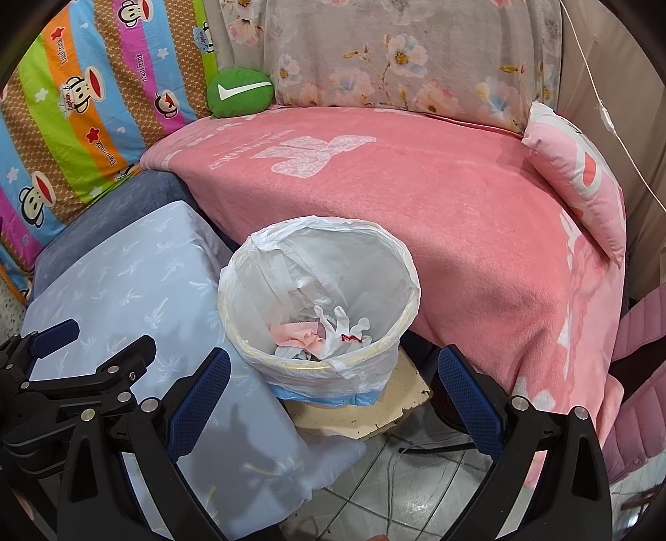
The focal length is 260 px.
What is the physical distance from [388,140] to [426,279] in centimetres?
41.1

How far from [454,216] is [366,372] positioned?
10.07 inches

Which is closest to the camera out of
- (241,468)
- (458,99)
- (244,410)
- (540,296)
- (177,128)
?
(241,468)

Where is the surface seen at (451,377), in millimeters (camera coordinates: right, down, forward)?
(50, 42, 96)

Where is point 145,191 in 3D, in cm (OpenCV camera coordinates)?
(-66.9, -31.4, 69.0)

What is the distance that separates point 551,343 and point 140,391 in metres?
0.53

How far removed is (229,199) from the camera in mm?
571

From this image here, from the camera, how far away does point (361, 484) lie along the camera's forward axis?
0.70 meters

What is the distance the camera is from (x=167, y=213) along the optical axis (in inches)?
20.02

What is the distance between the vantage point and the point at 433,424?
0.82 meters

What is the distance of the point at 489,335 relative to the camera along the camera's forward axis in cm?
31.5

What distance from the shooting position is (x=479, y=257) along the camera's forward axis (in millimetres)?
298

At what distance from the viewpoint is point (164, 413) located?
62 mm

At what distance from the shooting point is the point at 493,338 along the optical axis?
31.0cm

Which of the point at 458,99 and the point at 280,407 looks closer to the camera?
the point at 280,407

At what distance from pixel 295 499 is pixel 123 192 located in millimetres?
1134

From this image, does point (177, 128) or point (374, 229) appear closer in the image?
point (374, 229)

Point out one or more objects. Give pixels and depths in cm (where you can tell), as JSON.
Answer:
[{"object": "cable", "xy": [391, 480]}, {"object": "pink cloth", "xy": [297, 334], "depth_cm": 45.2}, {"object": "white plastic liner", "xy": [366, 257], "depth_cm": 40.3}, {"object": "pink blanket", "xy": [437, 199], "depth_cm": 38.0}, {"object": "worn board", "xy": [374, 411], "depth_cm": 43.3}, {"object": "green pillow", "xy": [239, 94], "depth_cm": 97.3}]
